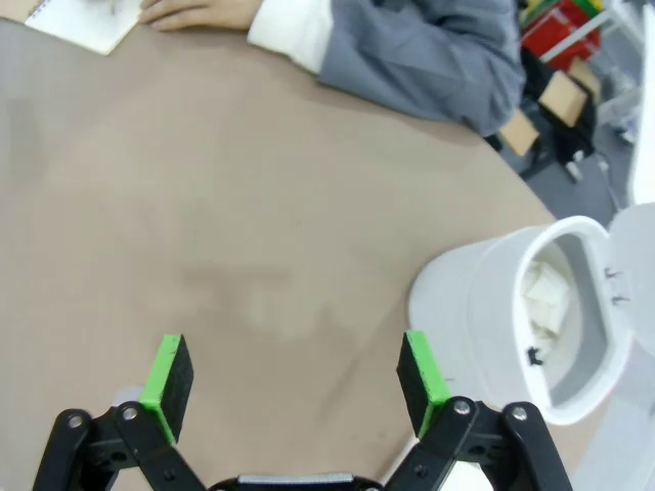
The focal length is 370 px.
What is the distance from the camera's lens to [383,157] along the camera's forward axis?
32.8cm

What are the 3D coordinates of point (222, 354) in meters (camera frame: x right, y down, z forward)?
(-0.082, 0.078, 0.273)

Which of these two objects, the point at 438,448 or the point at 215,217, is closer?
the point at 438,448

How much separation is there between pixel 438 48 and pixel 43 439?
496mm

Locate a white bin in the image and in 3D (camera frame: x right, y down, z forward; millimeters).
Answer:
(481,307), at (94, 33, 215)

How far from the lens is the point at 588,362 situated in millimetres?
236

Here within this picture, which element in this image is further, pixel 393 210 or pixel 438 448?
pixel 393 210

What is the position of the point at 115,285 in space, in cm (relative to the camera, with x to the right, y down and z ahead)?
(-16.7, 2.5, 25.7)

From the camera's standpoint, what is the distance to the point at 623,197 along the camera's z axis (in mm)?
1714

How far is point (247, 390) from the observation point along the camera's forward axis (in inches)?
10.77

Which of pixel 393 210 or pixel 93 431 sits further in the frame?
pixel 393 210

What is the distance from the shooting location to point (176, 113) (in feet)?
0.936

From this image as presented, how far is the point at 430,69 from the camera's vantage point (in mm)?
301

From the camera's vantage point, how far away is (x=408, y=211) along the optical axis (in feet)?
1.075

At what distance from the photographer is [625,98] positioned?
1.107 meters

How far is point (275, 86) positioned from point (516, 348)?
0.284 m

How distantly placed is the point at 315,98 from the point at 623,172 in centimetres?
237.8

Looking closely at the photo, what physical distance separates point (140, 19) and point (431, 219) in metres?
0.348
